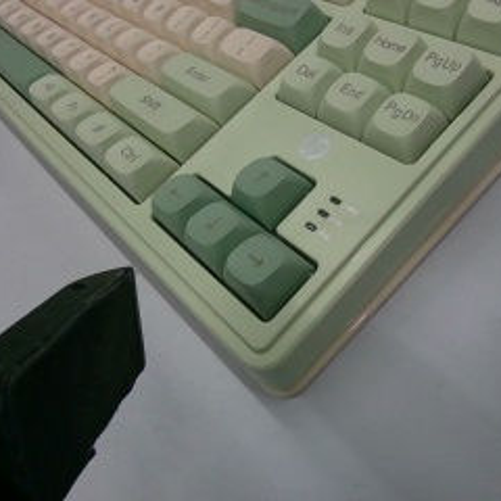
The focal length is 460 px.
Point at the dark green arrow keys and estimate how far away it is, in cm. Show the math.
Location: (232, 228)
Edges: (205, 264), (291, 170)
Size in pixels = sqrt((291 - 205)**2 + (264 - 170)**2) = 127 px
True size ~ 3.5 cm
Distance = focal length * true size / size in pixels = 460 * 3.5 / 127 = 12.7 cm
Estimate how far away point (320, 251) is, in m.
0.117
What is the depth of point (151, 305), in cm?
14.9
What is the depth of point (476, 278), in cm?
12.8
